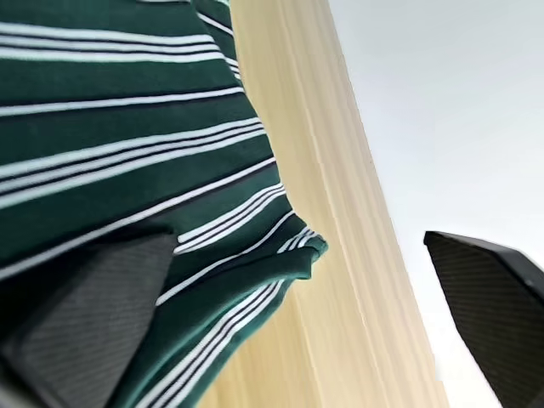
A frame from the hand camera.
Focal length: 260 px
true distance the striped cloth at (128,127) to the spot at pixel (530,120): 607 mm
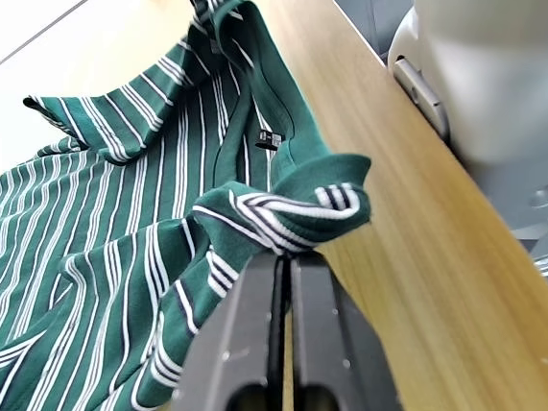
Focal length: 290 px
true distance the spot at pixel (149,394) to the small black label at (270,140): 124 mm
